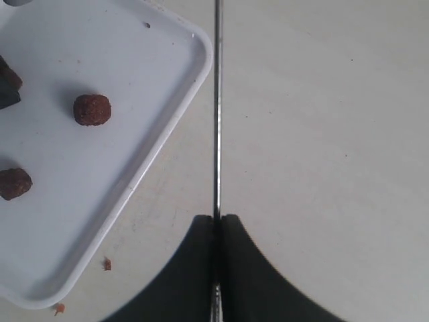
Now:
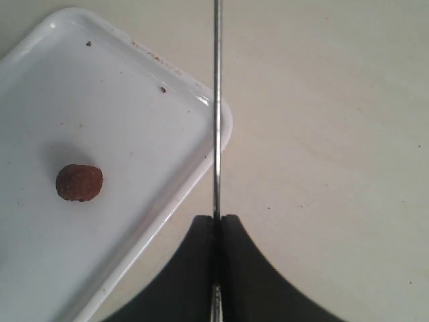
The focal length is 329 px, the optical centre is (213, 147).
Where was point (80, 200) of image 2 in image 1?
[96, 123]
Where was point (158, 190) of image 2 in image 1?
[158, 112]
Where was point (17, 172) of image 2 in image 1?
[28, 106]
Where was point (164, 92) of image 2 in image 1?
[149, 27]
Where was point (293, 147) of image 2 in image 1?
[261, 69]
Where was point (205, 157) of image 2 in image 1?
[194, 81]
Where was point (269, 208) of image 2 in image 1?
[246, 117]
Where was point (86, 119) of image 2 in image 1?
[83, 55]
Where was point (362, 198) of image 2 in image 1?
[313, 103]
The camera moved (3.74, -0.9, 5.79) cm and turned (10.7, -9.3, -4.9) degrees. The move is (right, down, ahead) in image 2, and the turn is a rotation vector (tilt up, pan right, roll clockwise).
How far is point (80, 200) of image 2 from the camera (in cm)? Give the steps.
In image 1: (96, 123)
Lens distortion: small
With the camera's turn undone = (96, 123) rotated by (-10.7, 9.3, 4.9) degrees = (153, 177)
Shift in x = 153 − 80 = 73 px
Pixels from centre = 153 − 213 = -60 px
Depth = (focal length × move right − pixels from centre × move ahead) / shift = (329 × 3.74 − (-60) × 5.79) / 73 = (1230.46 − (-347.4)) / 73 = 1577.86 / 73 = 21.6 cm
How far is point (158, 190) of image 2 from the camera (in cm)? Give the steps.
In image 1: (158, 112)
Lens distortion: small
With the camera's turn undone = (158, 112) rotated by (-10.7, 9.3, 4.9) degrees = (213, 172)
Shift in x = 213 − 158 = 55 px
Pixels from centre = 213 − 213 = 0 px
Depth = (focal length × move right − pixels from centre × move ahead) / shift = (329 × 3.74 − 0 × 5.79) / 55 = (1230.46 − 0) / 55 = 1230.46 / 55 = 22.4 cm
